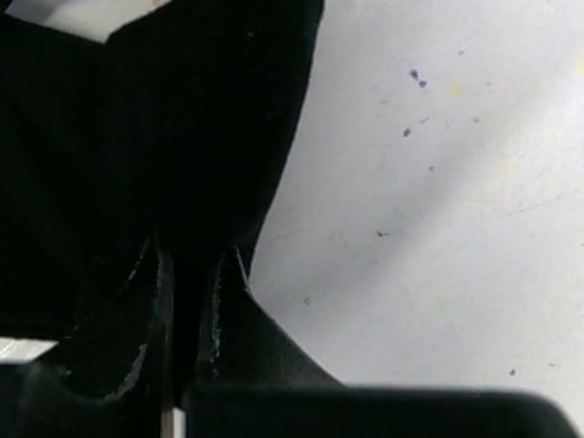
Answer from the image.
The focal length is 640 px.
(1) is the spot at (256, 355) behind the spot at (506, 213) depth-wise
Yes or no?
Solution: No
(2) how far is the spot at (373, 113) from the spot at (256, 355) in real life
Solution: Approx. 12.0 cm
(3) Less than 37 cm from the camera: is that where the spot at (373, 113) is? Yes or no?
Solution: Yes
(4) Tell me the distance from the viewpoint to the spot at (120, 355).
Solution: Approx. 8.1 cm
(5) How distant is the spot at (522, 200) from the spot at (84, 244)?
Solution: Approx. 13.2 cm
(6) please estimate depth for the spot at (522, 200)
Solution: Approx. 20.5 cm
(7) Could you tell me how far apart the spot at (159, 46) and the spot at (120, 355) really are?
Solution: Approx. 9.1 cm
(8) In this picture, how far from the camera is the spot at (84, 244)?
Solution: Approx. 16.1 cm
